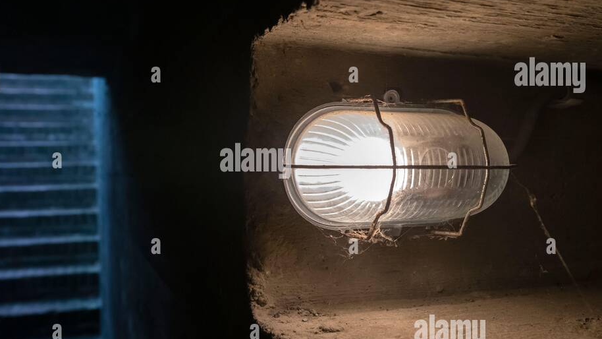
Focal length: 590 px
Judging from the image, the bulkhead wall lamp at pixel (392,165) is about 196 mm long.
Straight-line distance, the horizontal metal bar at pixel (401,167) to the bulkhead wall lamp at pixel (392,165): 7 mm.
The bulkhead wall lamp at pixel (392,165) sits 478 mm from the camera.
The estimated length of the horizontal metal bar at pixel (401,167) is 205 mm.
